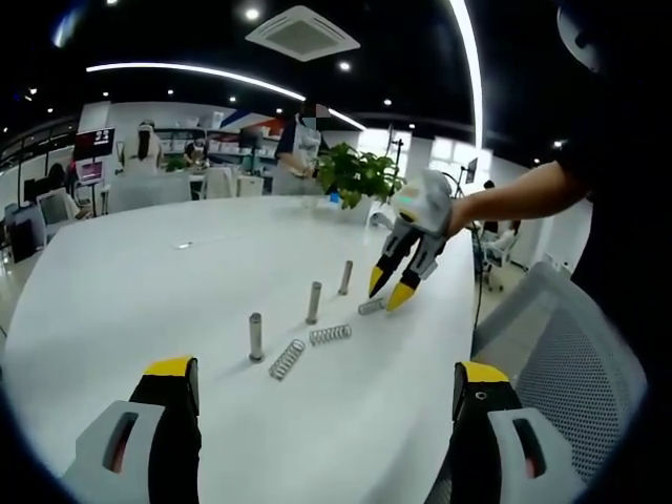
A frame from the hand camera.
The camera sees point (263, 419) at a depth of 14.6cm.
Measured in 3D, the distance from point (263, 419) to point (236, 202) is 105.8cm.
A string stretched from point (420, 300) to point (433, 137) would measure 508.4cm.
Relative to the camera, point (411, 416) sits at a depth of 16.6cm.
